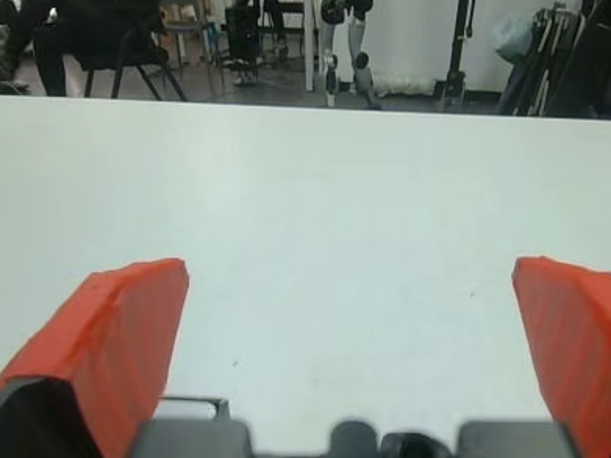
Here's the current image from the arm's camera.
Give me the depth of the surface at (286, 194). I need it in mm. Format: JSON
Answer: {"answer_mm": 432}
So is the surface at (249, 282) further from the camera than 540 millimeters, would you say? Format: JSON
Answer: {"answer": false}
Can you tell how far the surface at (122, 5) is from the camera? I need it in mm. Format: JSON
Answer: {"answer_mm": 2761}
